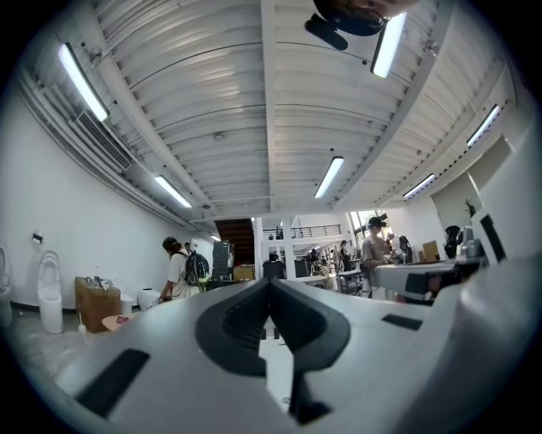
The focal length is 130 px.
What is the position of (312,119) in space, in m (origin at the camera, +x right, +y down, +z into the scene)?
(0.536, -1.290, 1.389)

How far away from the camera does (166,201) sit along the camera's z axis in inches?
109.37

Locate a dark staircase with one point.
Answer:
[233,241]

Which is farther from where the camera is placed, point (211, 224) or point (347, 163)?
point (211, 224)

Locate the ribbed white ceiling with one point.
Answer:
(253, 94)

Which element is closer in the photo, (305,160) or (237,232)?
(305,160)

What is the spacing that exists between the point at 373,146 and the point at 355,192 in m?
1.68

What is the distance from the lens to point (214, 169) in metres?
2.14

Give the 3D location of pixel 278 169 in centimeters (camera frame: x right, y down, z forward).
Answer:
(13.0, -89.6, 227.9)

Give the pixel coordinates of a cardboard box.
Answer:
[94, 302]

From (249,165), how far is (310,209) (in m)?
2.33

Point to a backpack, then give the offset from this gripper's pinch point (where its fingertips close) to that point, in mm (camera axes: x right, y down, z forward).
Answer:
(198,268), offset (-947, 607, 1351)

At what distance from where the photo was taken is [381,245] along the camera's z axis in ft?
4.60

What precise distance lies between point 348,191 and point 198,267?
338.0cm

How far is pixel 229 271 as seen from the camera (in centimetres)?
329.2

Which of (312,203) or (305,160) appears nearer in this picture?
(305,160)

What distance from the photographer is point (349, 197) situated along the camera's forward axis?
11.125 feet

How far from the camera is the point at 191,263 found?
1.41 meters

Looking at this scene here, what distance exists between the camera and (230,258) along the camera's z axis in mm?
3536

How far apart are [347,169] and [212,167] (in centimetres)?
263.8

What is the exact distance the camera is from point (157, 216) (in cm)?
279.0

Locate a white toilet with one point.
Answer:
(50, 290)
